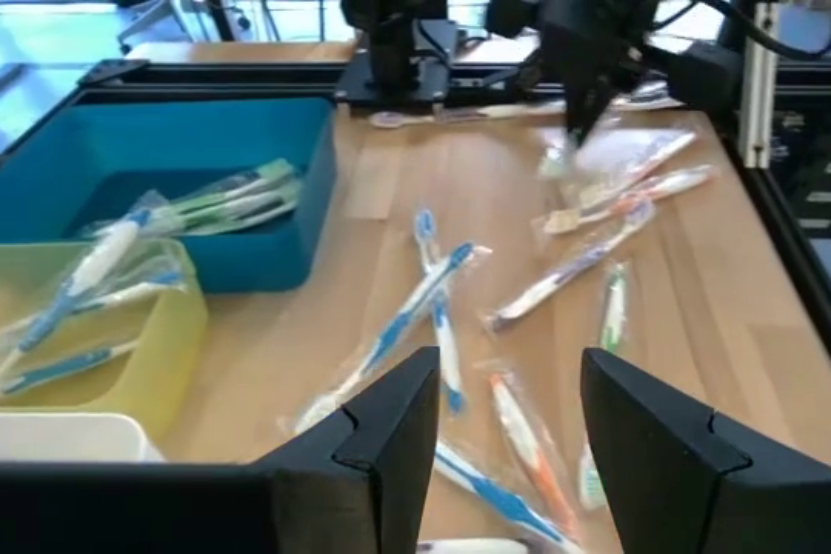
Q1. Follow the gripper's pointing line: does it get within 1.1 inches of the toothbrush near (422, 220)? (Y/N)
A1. N

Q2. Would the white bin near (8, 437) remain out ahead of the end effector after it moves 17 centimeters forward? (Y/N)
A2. N

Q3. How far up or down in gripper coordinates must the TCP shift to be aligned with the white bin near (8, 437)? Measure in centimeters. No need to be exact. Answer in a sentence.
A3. The up/down move of the end effector in its own frame that lines it up with the white bin near (8, 437) is 11 centimeters down.

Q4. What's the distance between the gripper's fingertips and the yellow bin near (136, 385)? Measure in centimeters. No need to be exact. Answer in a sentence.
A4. From the end effector fingertips to the yellow bin near (136, 385) it is 26 centimeters.

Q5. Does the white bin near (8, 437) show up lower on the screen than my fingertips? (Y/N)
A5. Y.

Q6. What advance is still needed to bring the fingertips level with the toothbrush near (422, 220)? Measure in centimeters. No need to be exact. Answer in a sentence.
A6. Only counting the approach direction, the toothbrush near (422, 220) is forward of the fingertip plane by 32 centimeters.

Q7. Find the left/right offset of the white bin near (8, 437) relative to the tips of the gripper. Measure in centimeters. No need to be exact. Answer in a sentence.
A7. Measured sideways from the fingers, the position of the white bin near (8, 437) is 24 centimeters left.

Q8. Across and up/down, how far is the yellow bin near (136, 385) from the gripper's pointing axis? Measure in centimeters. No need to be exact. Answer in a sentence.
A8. In the gripper's frame, pointing the fingers straight at the yellow bin near (136, 385) calls for a shift of 19 centimeters left and 9 centimeters down.

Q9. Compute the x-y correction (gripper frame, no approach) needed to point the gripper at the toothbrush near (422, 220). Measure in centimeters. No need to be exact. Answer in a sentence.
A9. In the tool frame, pointing the fingers straight at the toothbrush near (422, 220) calls for a shift of 5 centimeters left and 4 centimeters down.

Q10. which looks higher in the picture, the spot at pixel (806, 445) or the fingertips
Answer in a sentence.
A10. In the picture, the fingertips appear higher than the spot at pixel (806, 445).

